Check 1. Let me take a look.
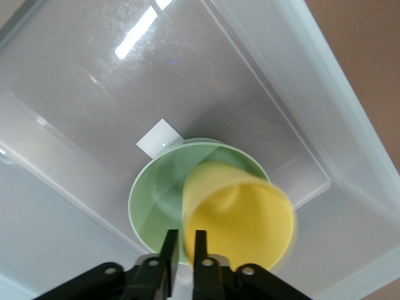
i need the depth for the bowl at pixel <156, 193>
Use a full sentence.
The distance from the camera to the bowl at pixel <156, 193> is 24.3 centimeters.
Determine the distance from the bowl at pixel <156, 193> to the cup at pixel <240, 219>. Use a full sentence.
Measured point to point, the bowl at pixel <156, 193> and the cup at pixel <240, 219> are 8.8 centimeters apart.
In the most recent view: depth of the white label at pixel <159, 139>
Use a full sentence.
The distance between the lens and the white label at pixel <159, 139> is 22.3 centimeters.
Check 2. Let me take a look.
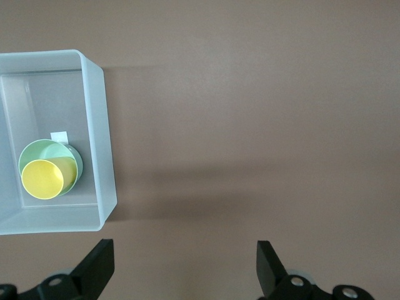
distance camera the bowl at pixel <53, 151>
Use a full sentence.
Measured from the camera, the bowl at pixel <53, 151> is 52.9 centimeters away.
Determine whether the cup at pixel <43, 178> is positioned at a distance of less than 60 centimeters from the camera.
yep
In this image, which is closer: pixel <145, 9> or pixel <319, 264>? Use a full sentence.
Comparing pixel <145, 9> with pixel <319, 264>, the nearer to the camera is pixel <145, 9>.
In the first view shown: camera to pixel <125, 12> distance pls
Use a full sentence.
Relative to the camera, pixel <125, 12> sits at a depth of 18.3 centimeters.
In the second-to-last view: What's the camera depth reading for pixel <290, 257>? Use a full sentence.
The image puts pixel <290, 257> at a depth of 23.3 centimeters.
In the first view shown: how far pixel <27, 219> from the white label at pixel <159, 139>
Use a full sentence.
Taking depth into account, pixel <27, 219> and the white label at pixel <159, 139> are 13.1 centimeters apart.
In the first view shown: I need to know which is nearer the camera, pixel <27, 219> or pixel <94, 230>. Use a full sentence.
Between pixel <27, 219> and pixel <94, 230>, the one that comes first in depth is pixel <27, 219>.
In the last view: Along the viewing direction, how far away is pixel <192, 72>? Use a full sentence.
Looking through the camera, pixel <192, 72> is about 49.8 centimeters away.
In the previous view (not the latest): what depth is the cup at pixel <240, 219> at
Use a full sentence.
The camera sees the cup at pixel <240, 219> at a depth of 20.4 centimeters.
